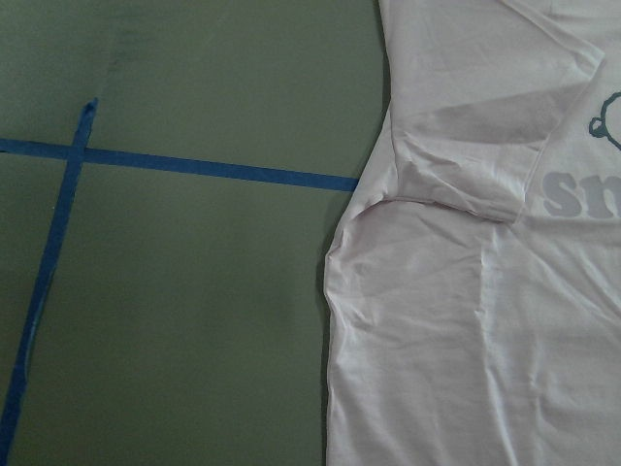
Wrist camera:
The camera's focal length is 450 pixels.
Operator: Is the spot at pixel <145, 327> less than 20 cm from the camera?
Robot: no
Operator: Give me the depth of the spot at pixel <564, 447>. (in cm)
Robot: around 26.8 cm
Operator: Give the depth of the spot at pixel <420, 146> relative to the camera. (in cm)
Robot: around 31.4 cm
